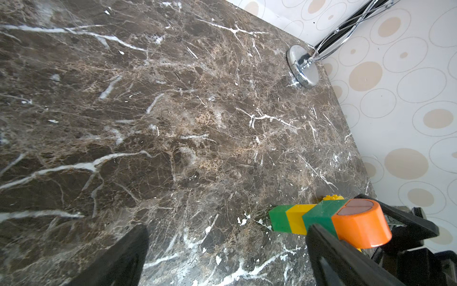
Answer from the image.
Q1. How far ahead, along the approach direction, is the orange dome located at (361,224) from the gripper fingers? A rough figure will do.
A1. 53 millimeters

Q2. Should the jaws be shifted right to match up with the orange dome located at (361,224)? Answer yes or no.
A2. yes

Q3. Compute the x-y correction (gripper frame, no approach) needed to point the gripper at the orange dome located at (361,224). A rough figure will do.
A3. right 144 millimeters, down 61 millimeters

